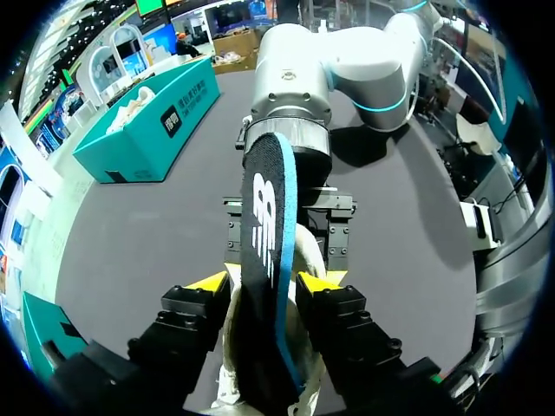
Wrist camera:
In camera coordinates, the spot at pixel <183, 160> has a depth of 341mm.
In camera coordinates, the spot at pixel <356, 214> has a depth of 245mm.
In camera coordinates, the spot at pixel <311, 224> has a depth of 245mm.
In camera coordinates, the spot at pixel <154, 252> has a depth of 242mm.
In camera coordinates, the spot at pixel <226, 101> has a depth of 459mm.
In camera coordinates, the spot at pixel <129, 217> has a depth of 282mm.
